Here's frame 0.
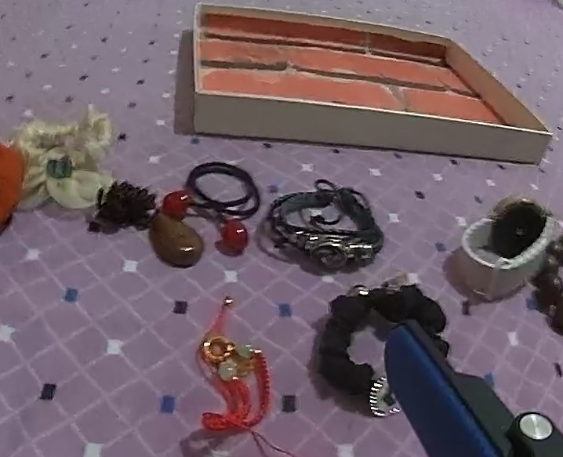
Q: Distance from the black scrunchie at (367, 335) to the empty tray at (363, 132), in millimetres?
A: Around 185 mm, point to point.
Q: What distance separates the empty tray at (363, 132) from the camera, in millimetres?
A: Somewhere near 370 mm.
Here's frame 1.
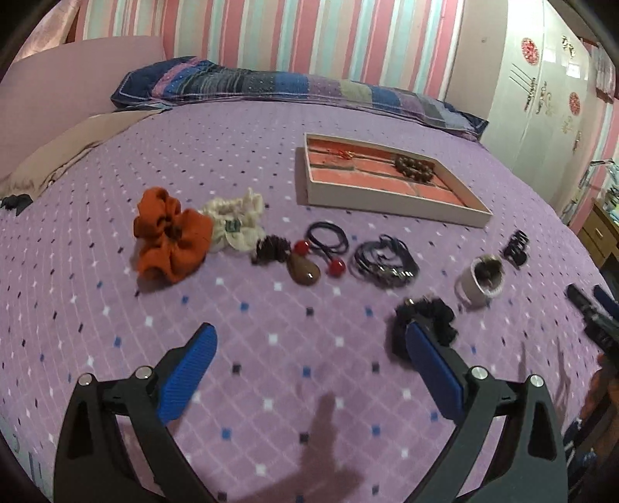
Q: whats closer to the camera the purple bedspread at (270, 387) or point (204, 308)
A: The closer one is the purple bedspread at (270, 387).
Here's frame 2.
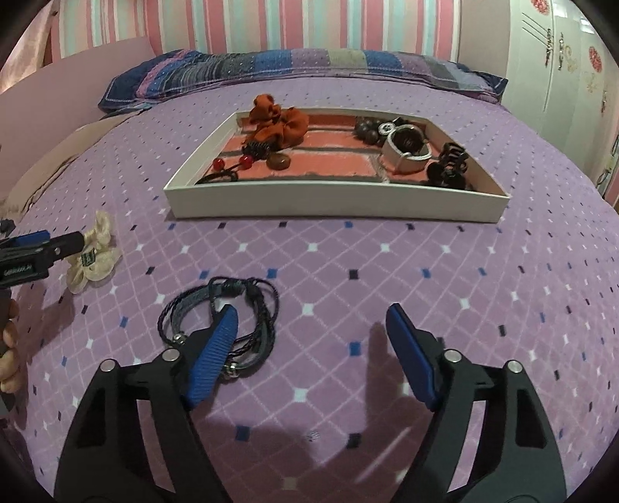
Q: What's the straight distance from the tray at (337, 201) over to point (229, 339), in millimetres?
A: The distance is about 129 mm.
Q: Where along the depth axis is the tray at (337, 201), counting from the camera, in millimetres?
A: Depth: 186 mm.
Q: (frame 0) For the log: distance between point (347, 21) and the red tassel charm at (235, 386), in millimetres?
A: Close to 475 mm.
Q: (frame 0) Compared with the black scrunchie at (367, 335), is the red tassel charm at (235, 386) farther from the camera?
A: No
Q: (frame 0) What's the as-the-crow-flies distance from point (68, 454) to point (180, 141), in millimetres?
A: Looks like 236 mm.
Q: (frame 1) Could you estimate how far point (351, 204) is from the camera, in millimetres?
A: Approximately 313 mm.
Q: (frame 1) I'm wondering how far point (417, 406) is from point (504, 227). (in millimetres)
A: They're about 445 mm apart.
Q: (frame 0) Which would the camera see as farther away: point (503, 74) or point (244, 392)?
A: Point (503, 74), it's more distant.
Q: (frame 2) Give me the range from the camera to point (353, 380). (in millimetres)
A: Estimated at 108 mm.
